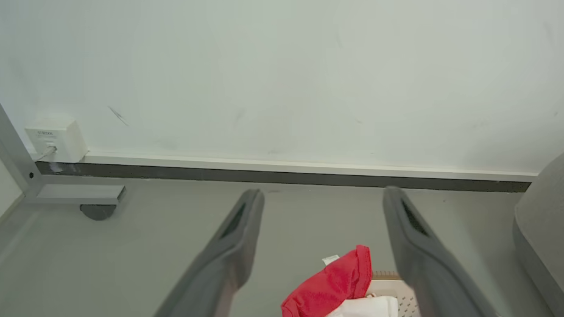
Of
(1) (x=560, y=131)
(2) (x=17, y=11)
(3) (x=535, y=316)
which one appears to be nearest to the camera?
(3) (x=535, y=316)

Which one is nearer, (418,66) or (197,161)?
(418,66)

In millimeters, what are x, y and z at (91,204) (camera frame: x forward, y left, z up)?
(669, 406, -100)

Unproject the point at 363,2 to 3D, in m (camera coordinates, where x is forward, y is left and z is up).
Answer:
(0.547, -0.152, 0.291)

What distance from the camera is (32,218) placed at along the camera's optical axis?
691mm

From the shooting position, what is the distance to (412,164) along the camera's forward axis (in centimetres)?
76.0

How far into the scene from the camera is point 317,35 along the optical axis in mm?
588

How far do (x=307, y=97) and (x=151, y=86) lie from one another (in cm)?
33.3

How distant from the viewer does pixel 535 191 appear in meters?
0.521

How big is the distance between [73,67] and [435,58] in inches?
29.42

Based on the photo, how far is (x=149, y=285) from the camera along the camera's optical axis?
0.572m

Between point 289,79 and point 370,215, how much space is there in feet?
1.253

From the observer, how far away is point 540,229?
49.2 centimetres

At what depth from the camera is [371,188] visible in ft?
2.632

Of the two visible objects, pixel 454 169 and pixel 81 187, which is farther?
pixel 454 169

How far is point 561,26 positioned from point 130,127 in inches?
37.68

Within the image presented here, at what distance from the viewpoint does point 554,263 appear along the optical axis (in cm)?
45.6

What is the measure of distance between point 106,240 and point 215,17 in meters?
0.507

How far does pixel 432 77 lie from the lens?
61.9cm

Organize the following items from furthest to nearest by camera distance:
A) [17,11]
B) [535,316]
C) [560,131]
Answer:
[560,131], [17,11], [535,316]

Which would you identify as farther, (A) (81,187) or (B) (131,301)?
(A) (81,187)

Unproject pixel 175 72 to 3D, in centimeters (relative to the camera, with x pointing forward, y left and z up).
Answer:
(64.6, 21.7, 17.8)

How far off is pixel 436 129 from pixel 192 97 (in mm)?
574
